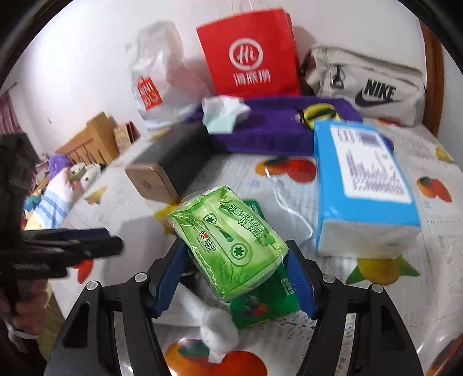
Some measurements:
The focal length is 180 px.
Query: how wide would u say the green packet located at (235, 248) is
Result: About 0.049 m.
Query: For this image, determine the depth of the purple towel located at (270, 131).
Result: About 0.238 m.
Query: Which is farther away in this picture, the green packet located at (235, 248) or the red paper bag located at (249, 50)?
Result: The red paper bag.
